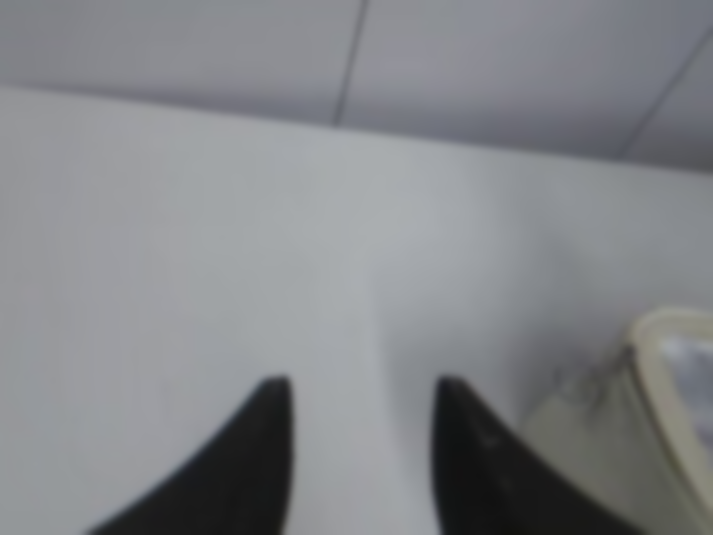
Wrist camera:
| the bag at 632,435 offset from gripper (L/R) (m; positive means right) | +0.145 |
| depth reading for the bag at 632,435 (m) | 0.307 |
